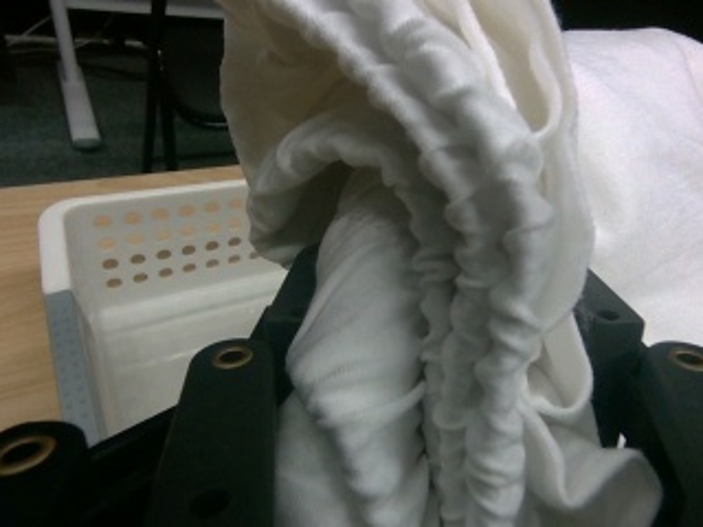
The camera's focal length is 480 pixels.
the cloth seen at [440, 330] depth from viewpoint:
3 inches
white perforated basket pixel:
[159, 273]
